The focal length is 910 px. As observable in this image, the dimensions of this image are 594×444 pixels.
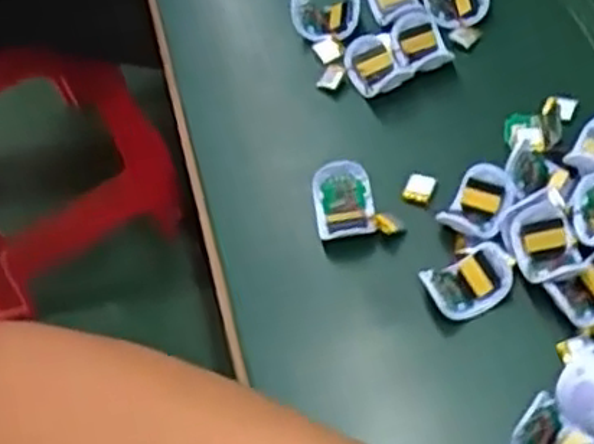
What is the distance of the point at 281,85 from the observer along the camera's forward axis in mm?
576

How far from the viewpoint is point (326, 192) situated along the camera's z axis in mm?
490

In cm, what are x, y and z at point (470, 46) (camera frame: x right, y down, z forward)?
(10.6, -10.8, 54.7)

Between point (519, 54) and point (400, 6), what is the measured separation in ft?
0.263

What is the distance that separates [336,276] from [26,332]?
1.056ft

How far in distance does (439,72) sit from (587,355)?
0.682 feet

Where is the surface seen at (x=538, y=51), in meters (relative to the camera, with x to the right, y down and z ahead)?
(0.148, -0.105, 0.544)

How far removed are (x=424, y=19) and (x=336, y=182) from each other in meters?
0.134

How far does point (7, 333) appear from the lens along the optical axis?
1.200 ft

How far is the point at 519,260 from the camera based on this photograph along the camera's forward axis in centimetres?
44.1

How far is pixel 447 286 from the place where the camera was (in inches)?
17.52

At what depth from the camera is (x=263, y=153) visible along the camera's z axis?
1.955 feet

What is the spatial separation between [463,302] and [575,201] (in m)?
0.079

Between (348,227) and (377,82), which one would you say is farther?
(377,82)

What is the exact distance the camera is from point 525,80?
532mm

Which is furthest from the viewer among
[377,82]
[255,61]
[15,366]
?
[255,61]

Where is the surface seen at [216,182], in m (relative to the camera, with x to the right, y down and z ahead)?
(-0.054, -0.027, 0.631)

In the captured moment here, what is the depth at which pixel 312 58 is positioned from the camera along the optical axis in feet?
1.877

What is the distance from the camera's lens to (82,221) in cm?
131.1

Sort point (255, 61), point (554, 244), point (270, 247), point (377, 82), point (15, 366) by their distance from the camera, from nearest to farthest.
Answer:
point (15, 366)
point (554, 244)
point (377, 82)
point (255, 61)
point (270, 247)

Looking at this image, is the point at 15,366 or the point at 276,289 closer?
the point at 15,366

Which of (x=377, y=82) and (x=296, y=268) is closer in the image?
(x=377, y=82)

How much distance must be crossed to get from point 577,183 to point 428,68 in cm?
12.4
